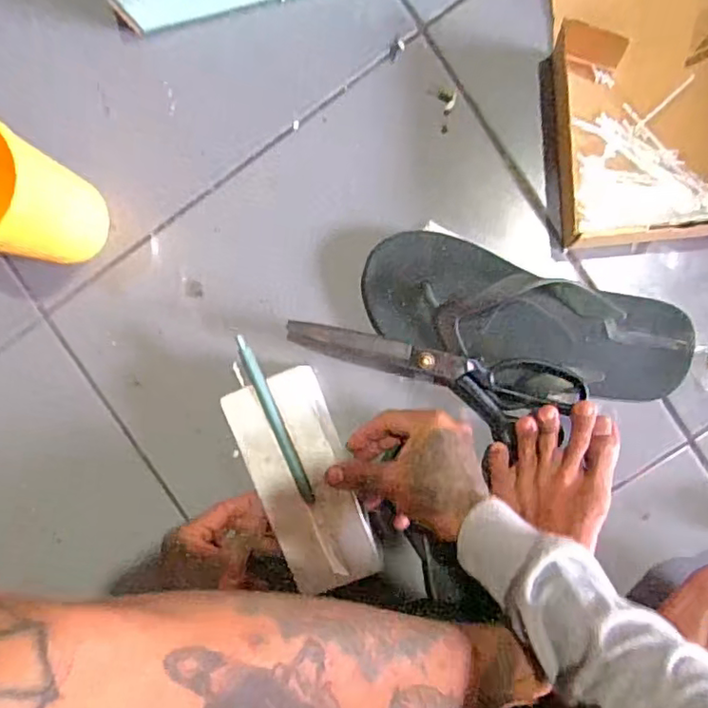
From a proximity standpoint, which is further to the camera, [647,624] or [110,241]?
[110,241]

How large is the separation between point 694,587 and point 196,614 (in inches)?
14.68

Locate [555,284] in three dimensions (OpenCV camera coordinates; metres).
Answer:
(0.160, -0.053, 0.469)

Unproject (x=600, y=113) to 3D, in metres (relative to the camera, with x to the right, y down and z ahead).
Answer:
(0.199, -0.189, 0.490)

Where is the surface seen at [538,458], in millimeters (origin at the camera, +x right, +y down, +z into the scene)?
(148, 85, 459)

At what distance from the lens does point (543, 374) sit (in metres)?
0.476

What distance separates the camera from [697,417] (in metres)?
0.470

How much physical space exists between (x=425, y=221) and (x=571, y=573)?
303mm

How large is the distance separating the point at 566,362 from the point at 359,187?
0.224m

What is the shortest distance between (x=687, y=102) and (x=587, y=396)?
24.4 cm

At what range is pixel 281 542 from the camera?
0.476 metres

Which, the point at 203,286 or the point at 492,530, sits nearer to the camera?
the point at 492,530

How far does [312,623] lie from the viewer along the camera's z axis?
0.229 metres

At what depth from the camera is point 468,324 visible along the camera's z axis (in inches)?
19.08

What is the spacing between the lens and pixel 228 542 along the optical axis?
0.474m

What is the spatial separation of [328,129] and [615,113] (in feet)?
0.762

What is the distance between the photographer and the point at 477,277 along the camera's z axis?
1.590 ft

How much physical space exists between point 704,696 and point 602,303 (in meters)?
0.290

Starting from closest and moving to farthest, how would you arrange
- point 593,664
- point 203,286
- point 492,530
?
point 593,664 < point 492,530 < point 203,286

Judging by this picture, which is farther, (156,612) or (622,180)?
(622,180)

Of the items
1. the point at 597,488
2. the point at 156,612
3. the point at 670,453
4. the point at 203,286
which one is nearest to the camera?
the point at 156,612

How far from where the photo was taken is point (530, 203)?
1.654 ft

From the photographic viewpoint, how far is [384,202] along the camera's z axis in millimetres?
514
